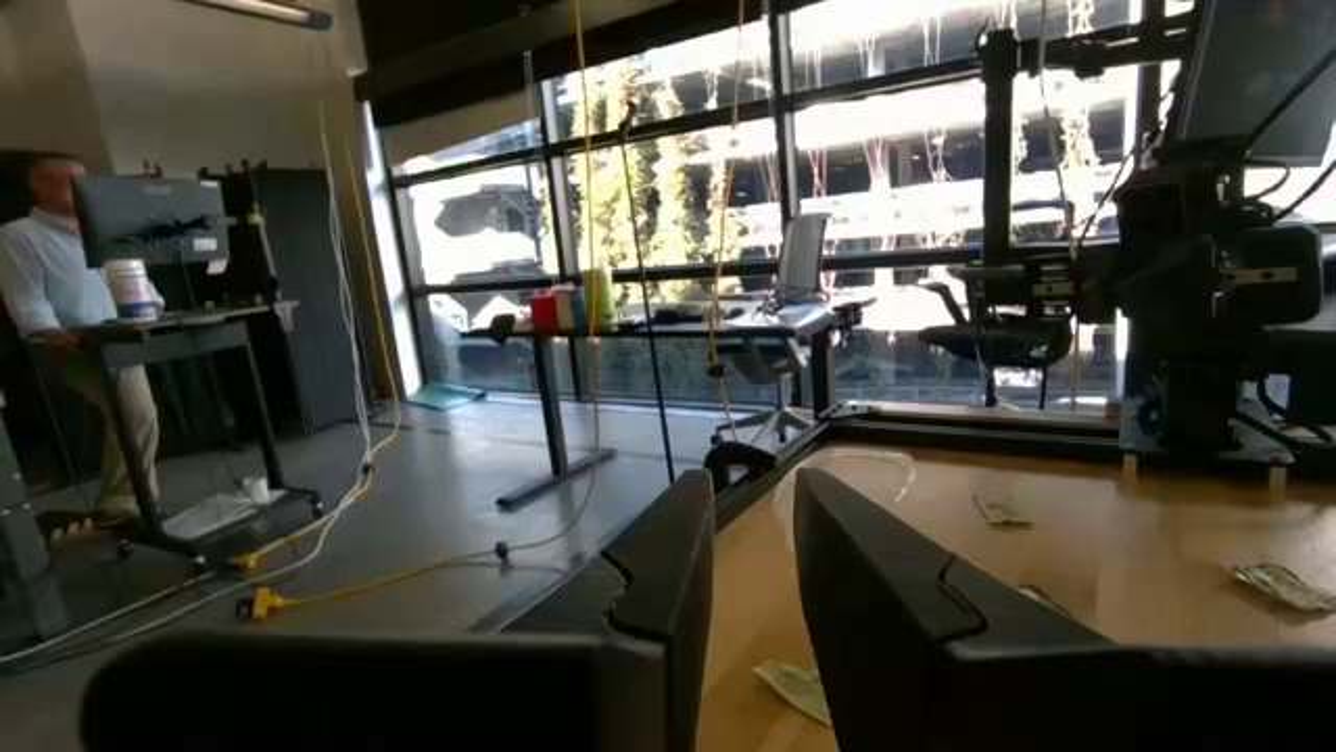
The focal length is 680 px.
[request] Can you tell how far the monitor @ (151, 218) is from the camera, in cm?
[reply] roughly 238.1 cm
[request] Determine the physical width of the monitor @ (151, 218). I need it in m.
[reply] roughly 0.297 m
